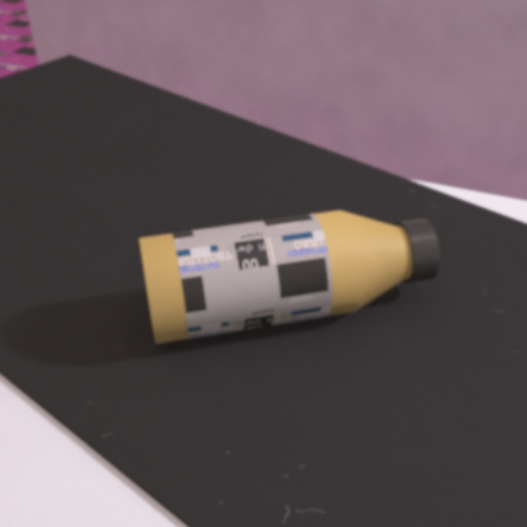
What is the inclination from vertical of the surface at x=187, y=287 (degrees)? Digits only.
33

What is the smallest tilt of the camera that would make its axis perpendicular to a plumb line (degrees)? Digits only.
34

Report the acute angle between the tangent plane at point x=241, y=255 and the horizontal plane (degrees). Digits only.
32

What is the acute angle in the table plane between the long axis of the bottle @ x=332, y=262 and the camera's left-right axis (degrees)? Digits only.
12

